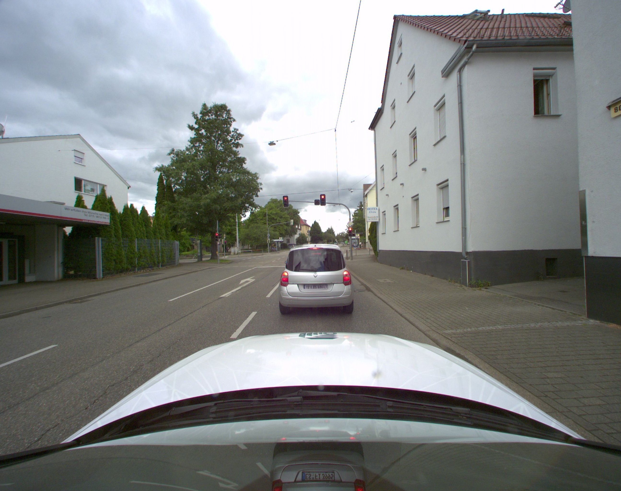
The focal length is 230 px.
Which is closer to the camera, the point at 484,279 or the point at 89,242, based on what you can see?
the point at 484,279

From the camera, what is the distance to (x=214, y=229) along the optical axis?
26.8 m

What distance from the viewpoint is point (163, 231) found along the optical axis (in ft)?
58.2

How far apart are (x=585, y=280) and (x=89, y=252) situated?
726 inches

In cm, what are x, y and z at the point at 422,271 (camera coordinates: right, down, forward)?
(465, 119, 1005)

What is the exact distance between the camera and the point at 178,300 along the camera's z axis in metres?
6.95

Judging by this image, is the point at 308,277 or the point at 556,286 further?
the point at 556,286

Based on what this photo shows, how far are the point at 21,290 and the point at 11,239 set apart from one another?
4.18m

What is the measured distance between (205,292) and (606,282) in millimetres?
9539

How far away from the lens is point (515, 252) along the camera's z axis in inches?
275

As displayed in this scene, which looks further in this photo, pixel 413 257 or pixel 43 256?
pixel 43 256

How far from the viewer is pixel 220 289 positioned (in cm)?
852

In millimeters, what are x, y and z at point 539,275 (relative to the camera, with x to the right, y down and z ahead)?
(6710, 930, 6934)

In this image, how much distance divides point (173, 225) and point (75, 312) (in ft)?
56.6

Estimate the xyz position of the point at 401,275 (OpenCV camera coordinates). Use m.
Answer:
(3.67, 1.30, 9.78)

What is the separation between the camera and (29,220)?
401 inches

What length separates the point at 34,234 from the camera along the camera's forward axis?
1197 centimetres

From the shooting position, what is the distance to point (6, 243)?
10792 mm

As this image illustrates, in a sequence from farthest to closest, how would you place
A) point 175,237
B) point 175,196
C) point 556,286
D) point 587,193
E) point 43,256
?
point 175,196, point 175,237, point 43,256, point 556,286, point 587,193

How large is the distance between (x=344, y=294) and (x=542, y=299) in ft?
14.7

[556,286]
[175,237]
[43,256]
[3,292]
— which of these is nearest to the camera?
[556,286]

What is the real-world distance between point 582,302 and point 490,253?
121 inches

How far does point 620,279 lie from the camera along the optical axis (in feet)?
10.1
